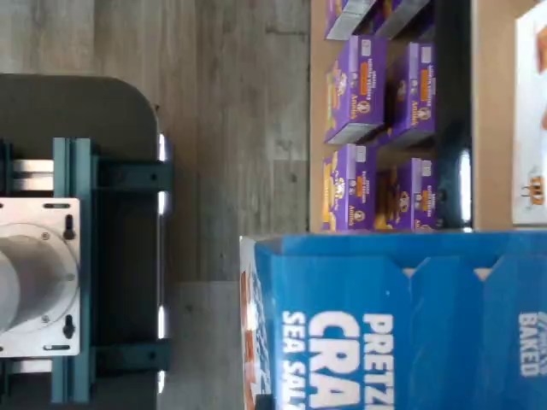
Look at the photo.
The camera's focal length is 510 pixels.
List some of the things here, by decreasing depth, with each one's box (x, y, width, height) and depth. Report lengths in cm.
purple snack box: [326, 36, 61, 108], 80.6 cm
purple snack box: [380, 43, 56, 105], 80.4 cm
purple snack box: [387, 158, 50, 72], 80.4 cm
purple snack box: [329, 144, 47, 87], 79.8 cm

